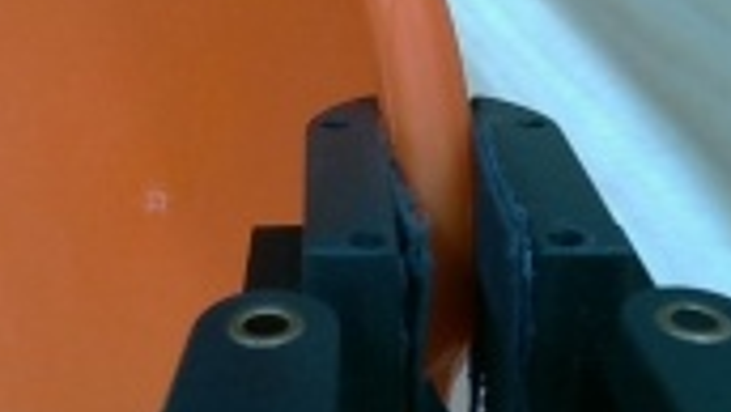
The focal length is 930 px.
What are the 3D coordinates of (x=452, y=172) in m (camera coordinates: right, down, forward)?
(0.009, -0.004, 0.096)

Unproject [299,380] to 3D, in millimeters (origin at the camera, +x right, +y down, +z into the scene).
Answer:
(-5, 12, 65)

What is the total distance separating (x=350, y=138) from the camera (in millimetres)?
100

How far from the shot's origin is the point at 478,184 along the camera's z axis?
0.092 meters

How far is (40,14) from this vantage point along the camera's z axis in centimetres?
18.9

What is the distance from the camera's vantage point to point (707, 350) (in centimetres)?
6.7

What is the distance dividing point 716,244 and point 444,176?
0.115 m

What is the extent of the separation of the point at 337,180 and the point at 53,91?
119mm

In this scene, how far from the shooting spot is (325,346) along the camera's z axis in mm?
69

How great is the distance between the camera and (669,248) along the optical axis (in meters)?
0.191

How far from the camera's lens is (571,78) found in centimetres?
21.2

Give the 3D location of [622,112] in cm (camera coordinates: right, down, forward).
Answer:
(5.8, -2.1, 20.7)

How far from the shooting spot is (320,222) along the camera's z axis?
8.1 centimetres

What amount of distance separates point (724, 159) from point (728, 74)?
2.3cm

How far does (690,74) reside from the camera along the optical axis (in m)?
0.210
